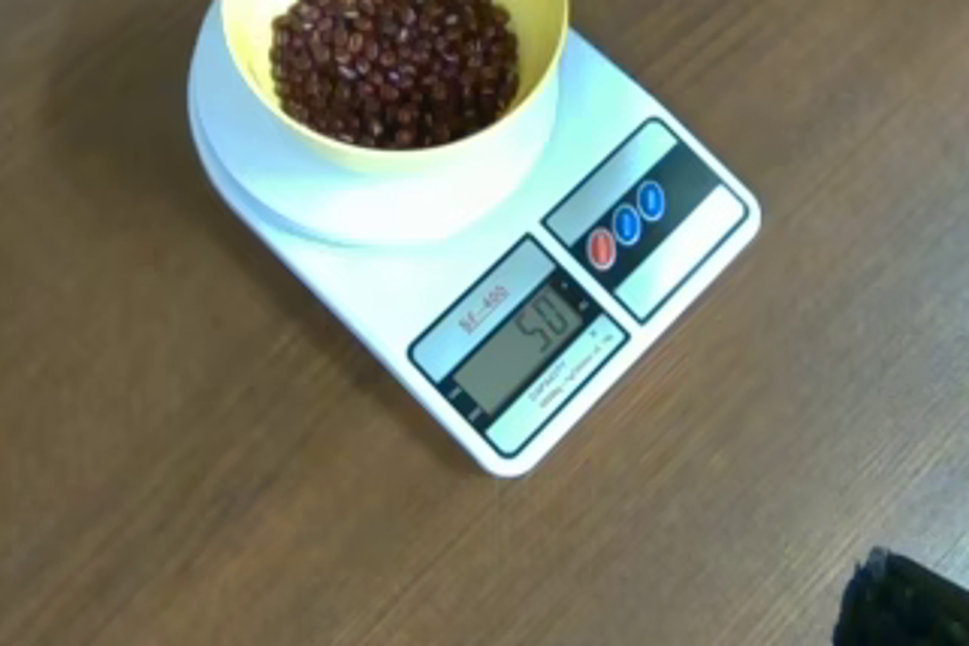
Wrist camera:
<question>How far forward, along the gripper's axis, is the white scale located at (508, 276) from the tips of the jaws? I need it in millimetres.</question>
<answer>About 260 millimetres, forward only.</answer>
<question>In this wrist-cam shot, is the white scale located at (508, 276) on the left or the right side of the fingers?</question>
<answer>Right, judging by the image.</answer>
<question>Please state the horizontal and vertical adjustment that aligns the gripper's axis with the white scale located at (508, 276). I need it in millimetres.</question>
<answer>Move 41 millimetres right and 100 millimetres down.</answer>
